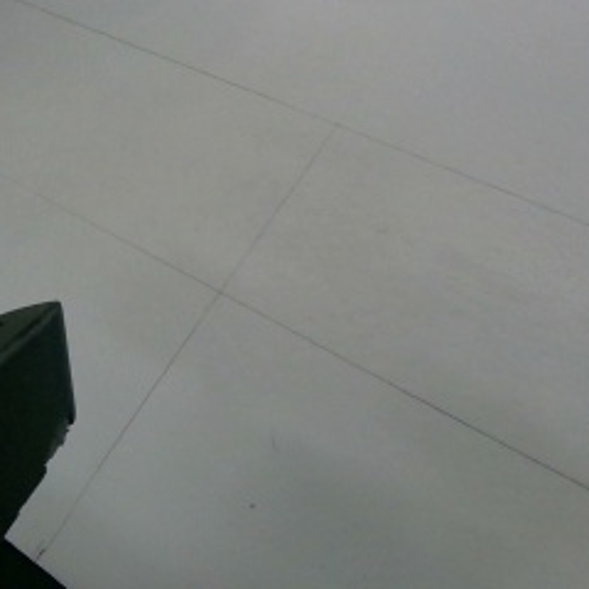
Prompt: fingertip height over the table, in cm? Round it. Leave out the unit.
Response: 8

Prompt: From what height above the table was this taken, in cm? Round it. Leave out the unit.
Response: 19

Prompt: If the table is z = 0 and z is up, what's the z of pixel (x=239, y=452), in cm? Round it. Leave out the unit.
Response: 0

